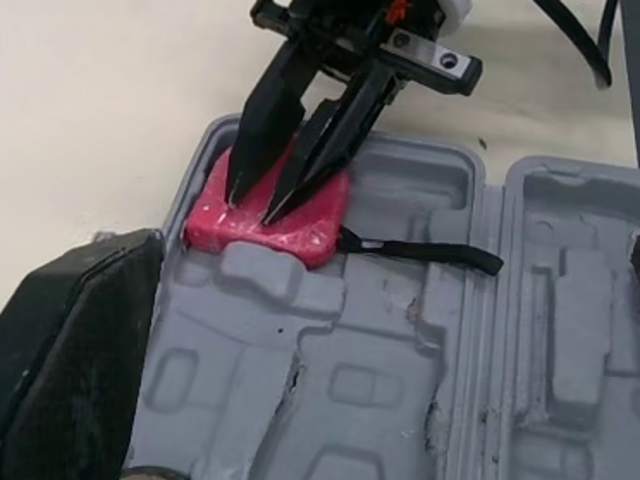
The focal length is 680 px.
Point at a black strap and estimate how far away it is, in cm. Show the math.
Position in the image: (417, 252)
Edges: (340, 239), (503, 263)
Size in the image = √((503 - 340)² + (263 - 239)²) = 165 px
Actual size ≈ 6.3 cm
Distance = focal length × actual size / size in the image = 680 × 6.3 / 165 = 26.0 cm
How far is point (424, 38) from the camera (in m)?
0.253
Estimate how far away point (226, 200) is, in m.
0.265
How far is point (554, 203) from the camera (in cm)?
27.7
